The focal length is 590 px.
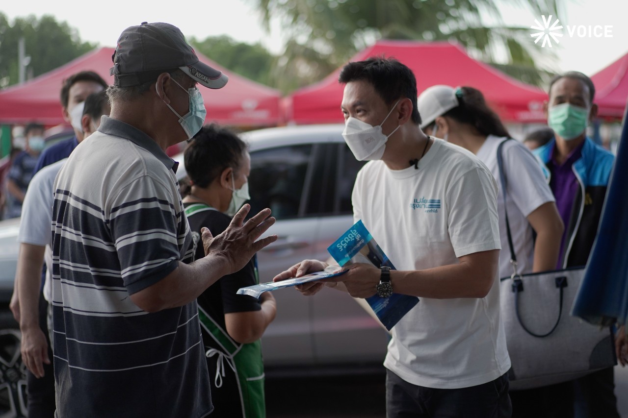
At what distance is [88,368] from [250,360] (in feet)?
2.51

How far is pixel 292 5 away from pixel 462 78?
10330 mm

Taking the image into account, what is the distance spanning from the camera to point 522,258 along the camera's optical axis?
9.07 feet

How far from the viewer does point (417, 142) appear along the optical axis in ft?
7.21

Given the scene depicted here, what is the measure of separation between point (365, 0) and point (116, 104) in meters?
17.6

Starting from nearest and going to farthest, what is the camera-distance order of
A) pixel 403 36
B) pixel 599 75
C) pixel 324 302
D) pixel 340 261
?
1. pixel 340 261
2. pixel 324 302
3. pixel 599 75
4. pixel 403 36

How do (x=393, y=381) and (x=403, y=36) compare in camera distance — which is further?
(x=403, y=36)

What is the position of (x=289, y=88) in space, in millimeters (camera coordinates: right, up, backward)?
(-793, 3861, -19000)

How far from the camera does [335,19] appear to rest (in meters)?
17.7

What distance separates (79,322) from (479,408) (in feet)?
4.31

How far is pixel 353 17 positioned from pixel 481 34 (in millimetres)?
3917

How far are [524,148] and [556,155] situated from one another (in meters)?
0.86

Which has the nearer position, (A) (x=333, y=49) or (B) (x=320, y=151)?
(B) (x=320, y=151)

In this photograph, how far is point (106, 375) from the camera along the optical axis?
1586 mm

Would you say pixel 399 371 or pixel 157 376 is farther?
pixel 399 371

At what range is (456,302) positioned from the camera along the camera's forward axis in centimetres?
206

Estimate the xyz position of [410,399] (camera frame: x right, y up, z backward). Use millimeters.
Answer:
(348, -689, -2143)

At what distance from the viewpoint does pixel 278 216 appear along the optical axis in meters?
4.18

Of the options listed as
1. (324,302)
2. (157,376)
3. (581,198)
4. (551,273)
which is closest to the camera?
(157,376)

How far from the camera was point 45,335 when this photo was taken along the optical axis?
10.3ft

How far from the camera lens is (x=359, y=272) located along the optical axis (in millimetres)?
1953

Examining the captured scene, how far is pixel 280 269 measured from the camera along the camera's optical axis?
13.1ft

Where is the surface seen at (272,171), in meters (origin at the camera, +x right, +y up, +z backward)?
(-0.30, 0.27, -4.28)
